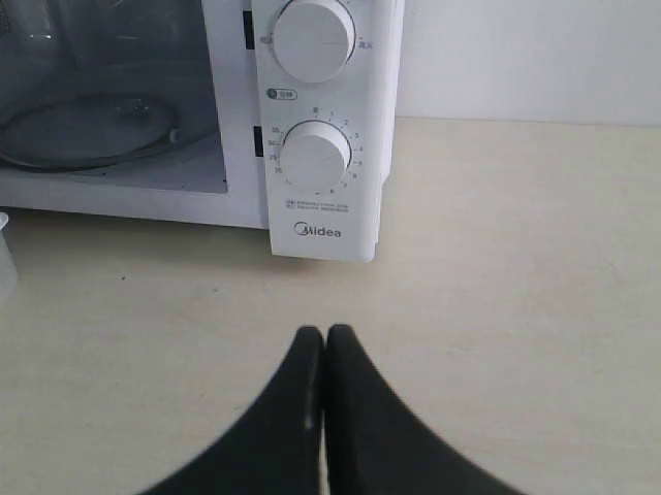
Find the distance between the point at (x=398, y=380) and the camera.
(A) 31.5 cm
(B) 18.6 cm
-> A
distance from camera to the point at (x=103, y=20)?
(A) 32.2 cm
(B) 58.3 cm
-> B
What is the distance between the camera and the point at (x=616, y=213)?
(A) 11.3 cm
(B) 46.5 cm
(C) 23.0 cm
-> B
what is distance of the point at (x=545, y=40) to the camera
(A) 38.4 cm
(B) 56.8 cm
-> B
